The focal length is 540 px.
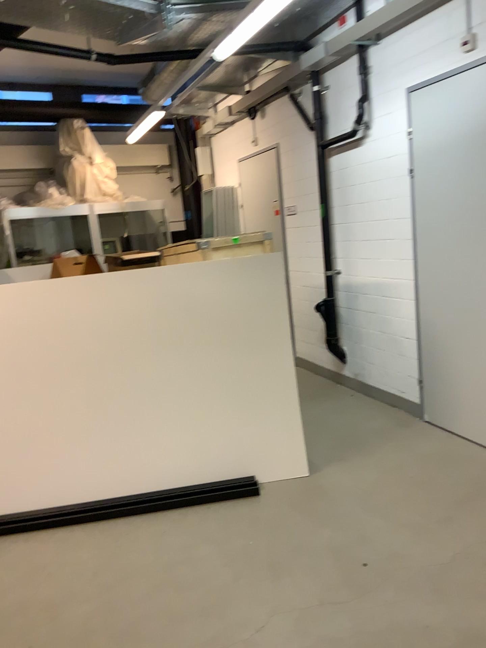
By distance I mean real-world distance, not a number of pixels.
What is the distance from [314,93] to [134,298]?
8.55 feet

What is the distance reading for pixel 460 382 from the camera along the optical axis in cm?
358

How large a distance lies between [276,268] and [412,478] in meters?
1.48

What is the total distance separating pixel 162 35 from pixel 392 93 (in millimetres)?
1650

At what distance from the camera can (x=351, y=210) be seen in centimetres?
445

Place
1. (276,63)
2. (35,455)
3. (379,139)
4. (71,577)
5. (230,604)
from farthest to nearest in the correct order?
(276,63), (379,139), (35,455), (71,577), (230,604)

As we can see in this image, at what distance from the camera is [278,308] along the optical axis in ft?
10.8

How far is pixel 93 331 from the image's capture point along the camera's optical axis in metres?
3.26

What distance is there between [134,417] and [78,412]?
0.34 m

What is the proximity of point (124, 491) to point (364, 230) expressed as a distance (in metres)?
2.65

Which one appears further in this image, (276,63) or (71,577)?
(276,63)

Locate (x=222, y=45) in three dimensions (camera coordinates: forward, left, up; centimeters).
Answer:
(357, 13, 180)

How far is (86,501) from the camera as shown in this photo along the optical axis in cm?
318

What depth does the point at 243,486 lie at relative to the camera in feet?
10.4

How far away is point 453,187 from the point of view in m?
3.35

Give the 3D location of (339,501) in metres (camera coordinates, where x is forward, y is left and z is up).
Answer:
(2.98, -0.54, -1.02)

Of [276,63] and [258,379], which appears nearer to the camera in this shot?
[258,379]

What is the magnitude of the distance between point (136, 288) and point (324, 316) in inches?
80.7

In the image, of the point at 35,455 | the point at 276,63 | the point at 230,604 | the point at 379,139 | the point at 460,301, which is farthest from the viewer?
the point at 276,63

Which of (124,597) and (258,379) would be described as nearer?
(124,597)

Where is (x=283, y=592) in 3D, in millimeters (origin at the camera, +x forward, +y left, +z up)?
(2297, -178, -1176)

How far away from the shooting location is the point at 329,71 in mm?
4441

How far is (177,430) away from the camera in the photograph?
330 cm
